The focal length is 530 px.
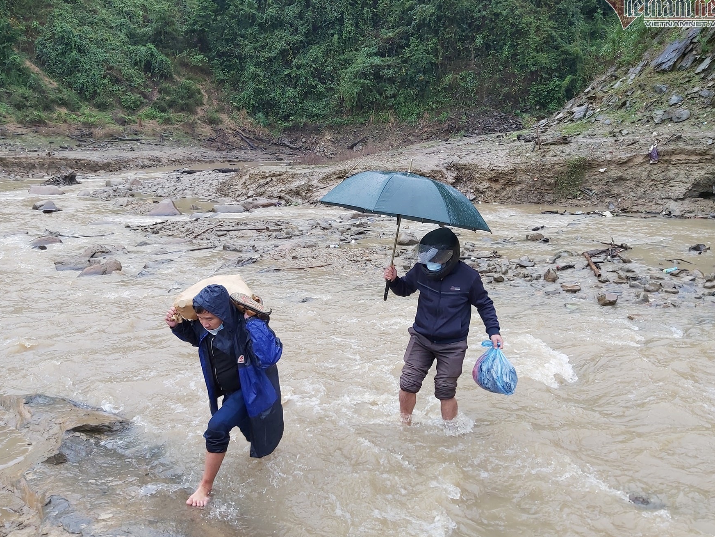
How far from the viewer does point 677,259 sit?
8.43m

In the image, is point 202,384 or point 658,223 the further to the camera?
point 658,223

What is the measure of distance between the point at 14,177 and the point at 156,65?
1935 centimetres

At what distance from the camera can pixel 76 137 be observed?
2793 centimetres

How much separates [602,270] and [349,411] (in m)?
5.39

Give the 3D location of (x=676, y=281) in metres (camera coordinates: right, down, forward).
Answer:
(4.39, 0.17, 7.34)

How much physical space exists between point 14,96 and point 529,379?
1291 inches

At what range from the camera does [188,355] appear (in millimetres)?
5274

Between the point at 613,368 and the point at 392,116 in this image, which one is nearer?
the point at 613,368

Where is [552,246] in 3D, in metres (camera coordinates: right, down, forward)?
(3.53, -0.39, 9.63)

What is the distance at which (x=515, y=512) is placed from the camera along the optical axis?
3061 mm

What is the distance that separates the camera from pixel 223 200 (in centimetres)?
1584

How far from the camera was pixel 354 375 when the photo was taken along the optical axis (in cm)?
488

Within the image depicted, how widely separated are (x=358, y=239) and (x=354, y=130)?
2443 cm

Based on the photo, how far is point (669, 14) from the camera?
686 inches

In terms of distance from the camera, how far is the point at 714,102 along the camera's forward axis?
13747 millimetres

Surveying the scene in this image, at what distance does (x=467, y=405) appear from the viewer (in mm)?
4343

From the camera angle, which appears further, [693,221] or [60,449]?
[693,221]

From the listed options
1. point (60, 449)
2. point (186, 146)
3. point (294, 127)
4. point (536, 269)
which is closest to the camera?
point (60, 449)

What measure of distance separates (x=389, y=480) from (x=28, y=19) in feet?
140

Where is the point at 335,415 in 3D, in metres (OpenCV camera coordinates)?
(-0.17, 1.16, 4.17)

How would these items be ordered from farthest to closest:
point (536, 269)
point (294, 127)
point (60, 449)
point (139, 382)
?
point (294, 127), point (536, 269), point (139, 382), point (60, 449)

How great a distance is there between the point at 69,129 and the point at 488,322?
31139 millimetres
